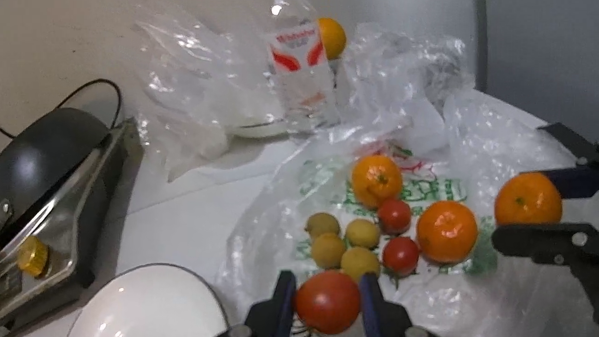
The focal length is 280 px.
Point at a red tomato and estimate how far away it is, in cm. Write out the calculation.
Pixel: (329, 300)
Endpoints: (305, 326), (352, 279)
Apparent span = √((352 − 305)² + (326 − 279)²) = 66 px
True span ≈ 2.7 cm
Distance from the camera = focal length × true span ÷ apparent span = 280 × 2.7 ÷ 66 = 11.5 cm
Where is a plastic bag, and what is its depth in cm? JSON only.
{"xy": [206, 81], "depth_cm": 26.1}
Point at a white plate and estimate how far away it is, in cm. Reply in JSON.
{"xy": [152, 304], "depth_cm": 19.0}
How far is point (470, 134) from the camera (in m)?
0.249
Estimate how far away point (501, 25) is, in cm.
41.7
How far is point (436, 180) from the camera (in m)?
0.257
